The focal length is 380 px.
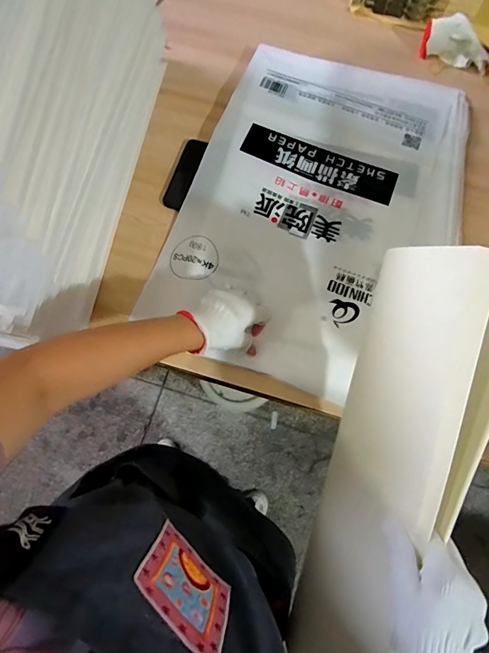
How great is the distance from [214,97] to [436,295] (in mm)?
626

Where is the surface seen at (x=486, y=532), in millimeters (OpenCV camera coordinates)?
(766, 651, 1190)

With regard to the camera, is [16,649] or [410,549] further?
[410,549]

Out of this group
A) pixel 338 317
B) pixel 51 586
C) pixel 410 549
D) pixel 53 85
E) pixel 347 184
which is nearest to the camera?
pixel 51 586

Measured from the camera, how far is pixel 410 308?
39.1cm

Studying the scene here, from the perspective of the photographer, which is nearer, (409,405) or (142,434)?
(409,405)

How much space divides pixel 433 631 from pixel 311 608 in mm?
206

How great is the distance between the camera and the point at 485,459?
0.586 metres

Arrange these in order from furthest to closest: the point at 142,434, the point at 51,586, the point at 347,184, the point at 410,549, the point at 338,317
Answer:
1. the point at 142,434
2. the point at 347,184
3. the point at 338,317
4. the point at 410,549
5. the point at 51,586

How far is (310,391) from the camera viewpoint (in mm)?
587

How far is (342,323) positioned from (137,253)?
1.183 feet

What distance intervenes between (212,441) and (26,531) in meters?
1.129

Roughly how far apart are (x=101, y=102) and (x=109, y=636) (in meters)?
0.596

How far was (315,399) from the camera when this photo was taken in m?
0.587

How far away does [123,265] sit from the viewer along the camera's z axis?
2.069 ft

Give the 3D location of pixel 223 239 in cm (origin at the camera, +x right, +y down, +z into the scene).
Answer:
(-3.5, -14.4, 62.6)

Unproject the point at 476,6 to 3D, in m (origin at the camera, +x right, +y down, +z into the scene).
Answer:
(0.479, -0.660, 0.777)

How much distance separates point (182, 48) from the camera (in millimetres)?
775

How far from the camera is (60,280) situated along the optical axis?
51.5 cm

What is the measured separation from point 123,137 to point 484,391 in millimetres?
623

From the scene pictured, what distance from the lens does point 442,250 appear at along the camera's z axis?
35.9 cm

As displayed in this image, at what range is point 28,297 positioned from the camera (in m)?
0.420

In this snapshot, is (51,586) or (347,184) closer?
(51,586)
